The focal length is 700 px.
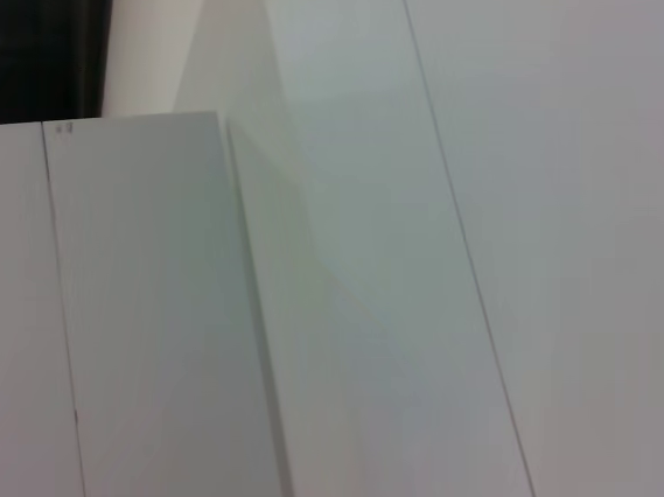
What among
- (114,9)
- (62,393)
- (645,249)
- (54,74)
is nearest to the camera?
(645,249)

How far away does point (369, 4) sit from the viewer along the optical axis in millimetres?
812

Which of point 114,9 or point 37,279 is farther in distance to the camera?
point 114,9

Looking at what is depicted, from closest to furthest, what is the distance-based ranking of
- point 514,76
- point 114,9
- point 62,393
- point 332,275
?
point 514,76 < point 332,275 < point 62,393 < point 114,9

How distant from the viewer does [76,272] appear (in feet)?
4.733

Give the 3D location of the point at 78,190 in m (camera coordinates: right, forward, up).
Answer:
(-0.534, 1.492, 0.122)

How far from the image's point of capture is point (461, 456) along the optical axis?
738 millimetres

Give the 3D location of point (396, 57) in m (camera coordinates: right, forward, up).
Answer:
(0.070, 0.768, 0.207)

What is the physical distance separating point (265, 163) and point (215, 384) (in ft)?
1.529

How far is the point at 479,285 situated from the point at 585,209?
0.161m

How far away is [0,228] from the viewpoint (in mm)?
1439

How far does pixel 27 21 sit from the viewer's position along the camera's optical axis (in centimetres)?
426.8

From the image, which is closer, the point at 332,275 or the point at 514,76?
the point at 514,76

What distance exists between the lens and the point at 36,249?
1.442 metres

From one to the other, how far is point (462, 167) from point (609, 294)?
20.4 centimetres

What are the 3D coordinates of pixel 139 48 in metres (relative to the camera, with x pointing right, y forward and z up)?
(-0.685, 2.515, 0.713)

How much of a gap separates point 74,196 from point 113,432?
0.493 meters

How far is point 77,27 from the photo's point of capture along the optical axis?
11.155 feet

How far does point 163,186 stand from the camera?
1.528 m

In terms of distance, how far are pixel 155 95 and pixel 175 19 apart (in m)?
0.441

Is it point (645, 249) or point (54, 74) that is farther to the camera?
point (54, 74)

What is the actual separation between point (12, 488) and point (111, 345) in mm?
307

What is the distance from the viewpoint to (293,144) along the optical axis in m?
1.120
